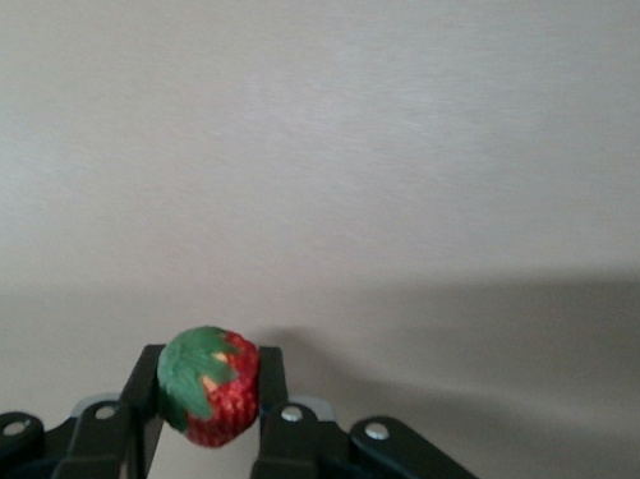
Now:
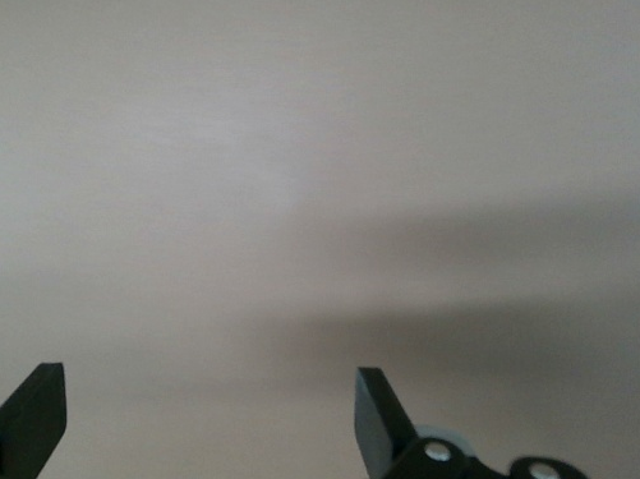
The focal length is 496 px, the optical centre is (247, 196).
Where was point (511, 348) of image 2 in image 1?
out of view
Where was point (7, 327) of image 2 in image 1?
[201, 47]
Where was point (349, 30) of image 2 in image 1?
out of view
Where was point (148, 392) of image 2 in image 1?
[507, 145]
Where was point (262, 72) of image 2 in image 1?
out of view
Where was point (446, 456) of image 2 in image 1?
on the gripper
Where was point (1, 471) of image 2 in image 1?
on the gripper
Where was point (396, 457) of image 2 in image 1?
on the gripper
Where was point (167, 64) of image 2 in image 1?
out of view
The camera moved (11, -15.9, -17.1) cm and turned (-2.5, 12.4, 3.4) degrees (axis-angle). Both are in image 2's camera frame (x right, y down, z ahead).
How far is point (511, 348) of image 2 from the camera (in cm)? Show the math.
Match in image 1: out of view, so can't triangulate
Estimated depth ≈ 28.2 cm
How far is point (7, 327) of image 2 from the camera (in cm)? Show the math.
Match in image 1: (201, 47)
Lens distortion: small
With the camera's turn undone = (201, 47) rotated by (2.5, -12.4, -3.4) degrees = (77, 22)
Shift in y = 22 − 327 = -305 px
Pixels from centre = 22 − 196 = -174 px
Depth = (focal length × move down − pixels from centre × move ahead) / shift = (496 × (-15.9) − (-174) × (-17.1)) / (-305) = (-7886.4 − 2975.4) / (-305) = -10861.8 / (-305) = 35.6 cm
